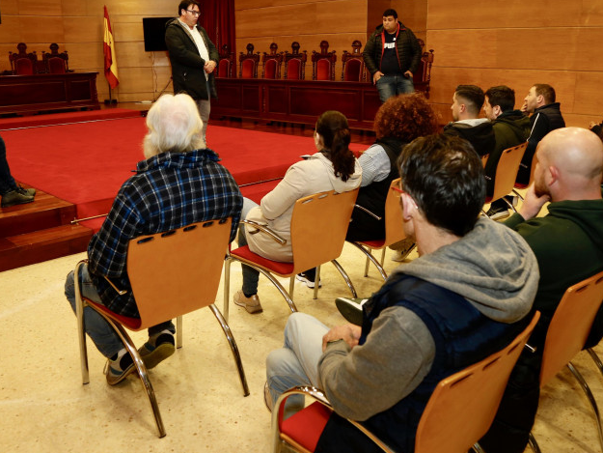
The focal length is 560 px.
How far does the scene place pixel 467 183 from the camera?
1151mm

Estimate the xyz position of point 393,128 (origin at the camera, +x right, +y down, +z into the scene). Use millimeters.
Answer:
(471, -502, 2837)

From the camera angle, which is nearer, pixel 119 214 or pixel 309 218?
pixel 119 214

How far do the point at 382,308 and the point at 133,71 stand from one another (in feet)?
38.9

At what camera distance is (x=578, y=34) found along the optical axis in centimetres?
673

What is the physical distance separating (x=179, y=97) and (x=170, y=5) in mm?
10710

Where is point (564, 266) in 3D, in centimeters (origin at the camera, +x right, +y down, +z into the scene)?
(71, 11, 150)

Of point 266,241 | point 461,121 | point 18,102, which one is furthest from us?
point 18,102

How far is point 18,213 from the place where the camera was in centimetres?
364

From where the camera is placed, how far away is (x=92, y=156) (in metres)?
5.69

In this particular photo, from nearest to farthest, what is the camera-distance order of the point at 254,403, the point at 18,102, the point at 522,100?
the point at 254,403, the point at 522,100, the point at 18,102

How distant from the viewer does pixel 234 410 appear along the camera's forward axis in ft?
6.89

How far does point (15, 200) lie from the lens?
3.82m

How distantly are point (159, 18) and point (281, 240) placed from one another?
10041 mm

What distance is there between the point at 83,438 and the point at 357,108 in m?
6.35

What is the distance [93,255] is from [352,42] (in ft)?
24.4

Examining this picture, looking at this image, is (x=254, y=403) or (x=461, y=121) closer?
(x=254, y=403)

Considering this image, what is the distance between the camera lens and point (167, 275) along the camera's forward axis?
6.31 ft

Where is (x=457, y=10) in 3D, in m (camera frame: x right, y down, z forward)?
(2.22, -3.07, 7.76)

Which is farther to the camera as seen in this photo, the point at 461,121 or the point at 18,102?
the point at 18,102

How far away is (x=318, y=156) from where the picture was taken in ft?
8.22

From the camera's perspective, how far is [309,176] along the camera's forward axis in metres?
2.43

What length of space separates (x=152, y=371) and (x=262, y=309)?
0.70 m
